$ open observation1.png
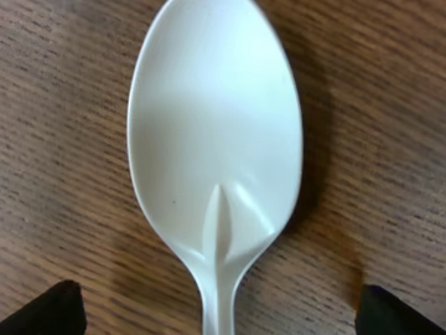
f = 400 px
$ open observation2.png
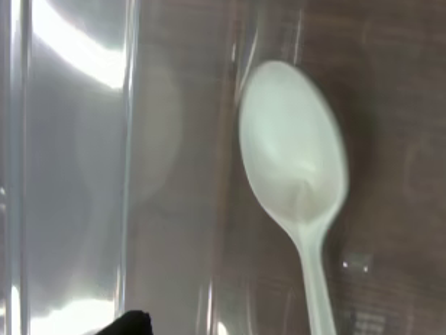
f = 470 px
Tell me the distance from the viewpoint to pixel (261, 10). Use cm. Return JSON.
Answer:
{"answer_cm": 16.9}
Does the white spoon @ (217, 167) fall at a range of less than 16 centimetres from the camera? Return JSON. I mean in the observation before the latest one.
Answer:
{"answer": true}
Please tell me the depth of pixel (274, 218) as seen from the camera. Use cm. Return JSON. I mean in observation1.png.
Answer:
{"answer_cm": 8.7}
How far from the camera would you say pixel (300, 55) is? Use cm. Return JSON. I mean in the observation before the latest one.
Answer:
{"answer_cm": 8.8}
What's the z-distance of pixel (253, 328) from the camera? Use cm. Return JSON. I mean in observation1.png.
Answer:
{"answer_cm": 10.6}
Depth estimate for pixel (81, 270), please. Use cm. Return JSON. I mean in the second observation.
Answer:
{"answer_cm": 21.6}
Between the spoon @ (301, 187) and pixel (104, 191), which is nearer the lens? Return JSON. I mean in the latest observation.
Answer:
{"answer": "spoon @ (301, 187)"}
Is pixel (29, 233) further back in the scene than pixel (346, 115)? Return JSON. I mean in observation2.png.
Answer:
{"answer": true}
